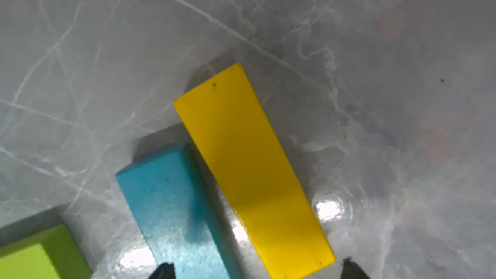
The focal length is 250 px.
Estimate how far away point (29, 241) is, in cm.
11.7
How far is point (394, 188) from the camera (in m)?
0.121
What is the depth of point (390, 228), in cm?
12.5
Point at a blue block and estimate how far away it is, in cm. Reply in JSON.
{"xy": [163, 186], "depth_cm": 10.6}
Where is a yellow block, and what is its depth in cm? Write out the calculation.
Pixel: (220, 111)
Edges: (206, 82), (303, 276)
Apparent size = √((303 - 206)² + (276 - 82)²) = 217 px
Real size ≈ 9.0 cm
Distance from the camera = focal length × real size / apparent size = 250 × 9.0 / 217 = 10.4 cm
